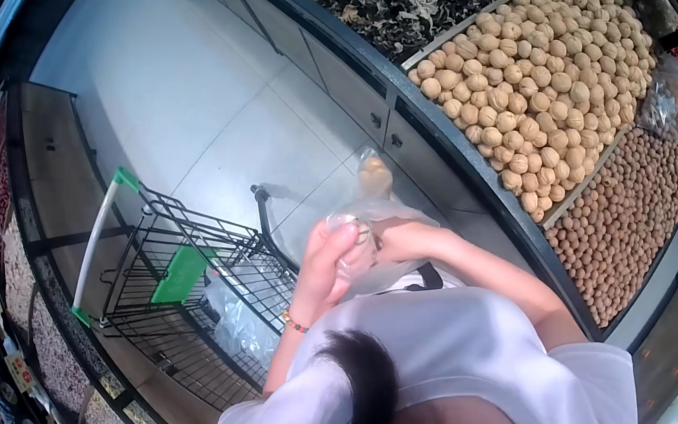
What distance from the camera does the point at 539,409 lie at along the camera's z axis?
136mm

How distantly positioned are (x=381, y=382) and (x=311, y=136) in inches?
50.29

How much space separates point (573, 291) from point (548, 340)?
26.2 centimetres

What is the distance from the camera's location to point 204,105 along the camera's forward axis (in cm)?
133.8

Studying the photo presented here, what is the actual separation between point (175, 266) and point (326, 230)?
2.214 feet

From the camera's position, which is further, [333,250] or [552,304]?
[552,304]

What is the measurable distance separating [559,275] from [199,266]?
0.974 metres

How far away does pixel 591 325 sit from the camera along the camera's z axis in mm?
445

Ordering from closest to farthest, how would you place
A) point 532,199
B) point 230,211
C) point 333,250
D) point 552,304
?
point 333,250, point 552,304, point 532,199, point 230,211

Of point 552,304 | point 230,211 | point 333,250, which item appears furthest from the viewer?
point 230,211

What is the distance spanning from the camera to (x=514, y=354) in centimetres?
18.2

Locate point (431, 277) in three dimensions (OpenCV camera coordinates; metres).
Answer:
(0.134, 0.095, 0.403)

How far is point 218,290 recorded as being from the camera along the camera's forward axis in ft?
2.981

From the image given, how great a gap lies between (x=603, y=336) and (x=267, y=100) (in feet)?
5.246

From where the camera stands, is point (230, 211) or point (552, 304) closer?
point (552, 304)

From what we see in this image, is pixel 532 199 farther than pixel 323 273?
Yes

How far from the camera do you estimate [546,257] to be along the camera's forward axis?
46.3 cm

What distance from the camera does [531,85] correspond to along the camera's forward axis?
383mm

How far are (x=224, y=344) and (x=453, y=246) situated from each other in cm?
84.1

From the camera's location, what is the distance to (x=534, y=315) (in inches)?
11.71

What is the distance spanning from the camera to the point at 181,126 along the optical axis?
4.403 ft

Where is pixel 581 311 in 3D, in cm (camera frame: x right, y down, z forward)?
(53.3, 21.7, 45.0)

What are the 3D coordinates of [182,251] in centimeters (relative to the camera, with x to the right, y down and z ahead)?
(-44.6, 10.5, 73.6)
